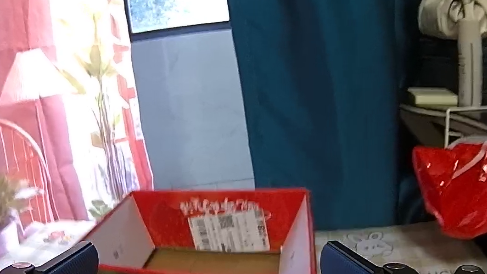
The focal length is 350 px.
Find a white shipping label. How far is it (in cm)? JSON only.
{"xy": [230, 231], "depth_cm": 56.1}
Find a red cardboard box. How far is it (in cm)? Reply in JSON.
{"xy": [207, 247], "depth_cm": 58.2}
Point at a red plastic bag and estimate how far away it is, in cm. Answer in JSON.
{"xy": [464, 196], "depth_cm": 35.4}
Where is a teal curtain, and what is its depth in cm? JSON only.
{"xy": [308, 26], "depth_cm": 51.4}
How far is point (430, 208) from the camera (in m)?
0.408
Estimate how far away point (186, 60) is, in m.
2.073
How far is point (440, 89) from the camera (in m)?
0.538
